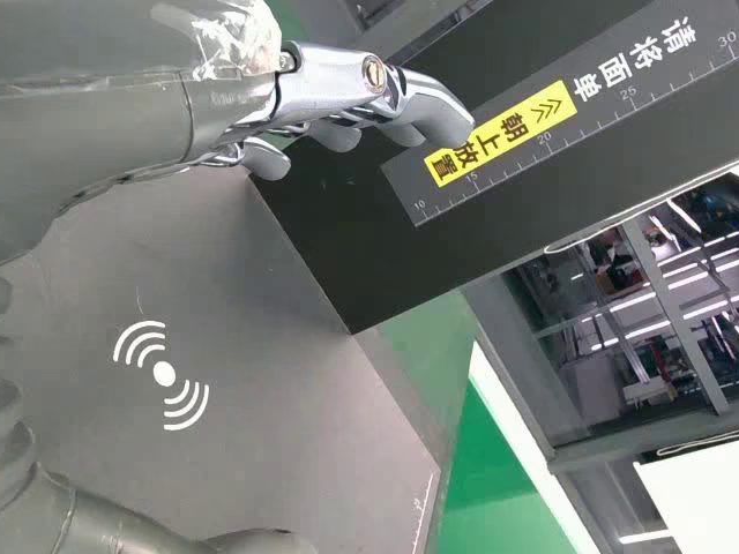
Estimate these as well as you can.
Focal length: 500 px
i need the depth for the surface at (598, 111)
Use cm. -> 29.2 centimeters.
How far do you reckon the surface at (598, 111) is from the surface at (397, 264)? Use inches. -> 6.2 inches.
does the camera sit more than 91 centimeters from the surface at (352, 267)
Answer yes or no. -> No.
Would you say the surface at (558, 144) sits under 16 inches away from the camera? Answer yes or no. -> Yes.
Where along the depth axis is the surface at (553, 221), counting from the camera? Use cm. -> 32.0 centimeters.
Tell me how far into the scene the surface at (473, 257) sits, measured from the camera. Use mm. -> 344 millimeters.
